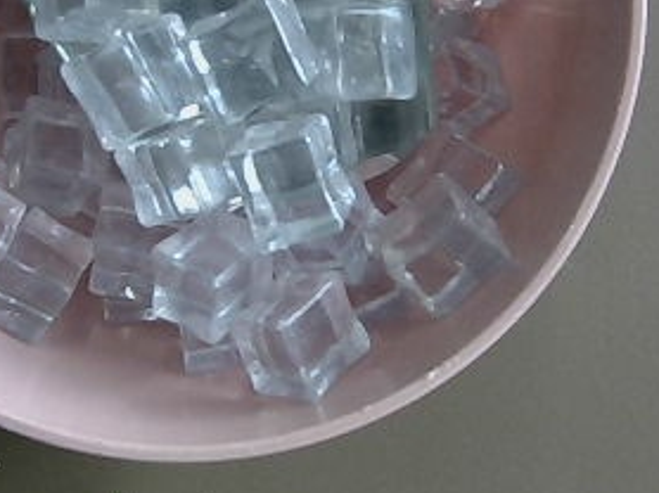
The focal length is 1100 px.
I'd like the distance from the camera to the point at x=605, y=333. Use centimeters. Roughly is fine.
34 cm, roughly.
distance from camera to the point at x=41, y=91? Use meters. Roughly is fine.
The point at x=41, y=91 sits about 0.28 m away.
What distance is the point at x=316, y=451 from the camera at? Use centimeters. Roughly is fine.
33 cm or so.
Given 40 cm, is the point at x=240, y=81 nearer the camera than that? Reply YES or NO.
YES
